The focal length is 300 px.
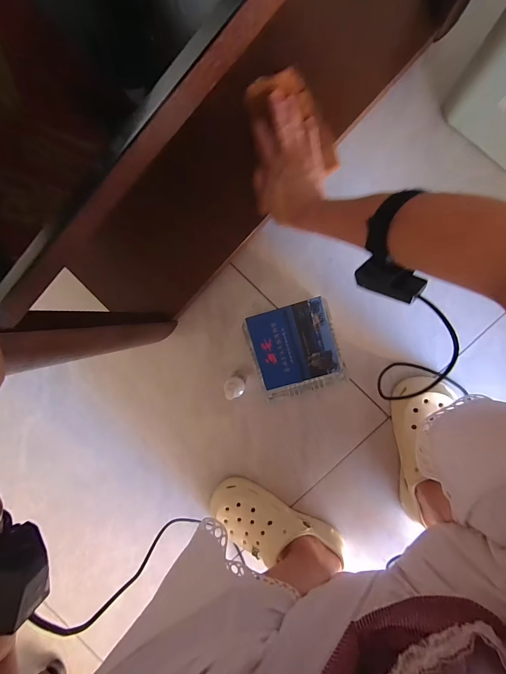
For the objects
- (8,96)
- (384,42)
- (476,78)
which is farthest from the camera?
(384,42)

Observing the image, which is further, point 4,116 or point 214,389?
point 214,389

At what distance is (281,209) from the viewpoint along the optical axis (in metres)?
0.385

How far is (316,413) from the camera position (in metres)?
0.547

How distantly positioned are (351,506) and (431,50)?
810 mm

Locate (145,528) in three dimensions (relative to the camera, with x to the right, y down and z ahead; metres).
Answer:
(-0.215, 0.385, 0.597)

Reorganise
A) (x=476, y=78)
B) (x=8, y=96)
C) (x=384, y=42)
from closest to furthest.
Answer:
(x=8, y=96), (x=476, y=78), (x=384, y=42)

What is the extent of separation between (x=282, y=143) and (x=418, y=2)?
338 millimetres

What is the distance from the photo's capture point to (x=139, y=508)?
0.603 m

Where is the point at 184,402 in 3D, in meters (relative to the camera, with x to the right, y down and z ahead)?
(-0.133, 0.128, 0.578)

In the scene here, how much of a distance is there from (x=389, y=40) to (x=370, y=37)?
35mm

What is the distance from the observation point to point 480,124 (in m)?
0.440

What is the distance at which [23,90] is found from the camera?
25.8 cm

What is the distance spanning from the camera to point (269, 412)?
55.4cm

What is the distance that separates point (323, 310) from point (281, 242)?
0.154m

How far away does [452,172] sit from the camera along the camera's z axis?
0.490 m

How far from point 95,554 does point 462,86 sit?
1.041 m

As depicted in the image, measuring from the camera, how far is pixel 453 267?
0.780 feet

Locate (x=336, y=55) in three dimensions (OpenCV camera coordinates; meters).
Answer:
(0.159, -0.539, 0.569)

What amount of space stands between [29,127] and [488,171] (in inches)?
24.22

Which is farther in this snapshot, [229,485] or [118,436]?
[118,436]

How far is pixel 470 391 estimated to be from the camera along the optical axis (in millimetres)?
517

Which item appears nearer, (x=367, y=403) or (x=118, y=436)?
(x=367, y=403)
